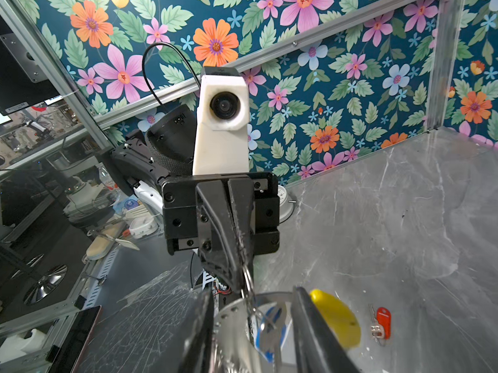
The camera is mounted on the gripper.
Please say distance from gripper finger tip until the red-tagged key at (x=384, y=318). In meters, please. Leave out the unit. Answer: 0.409
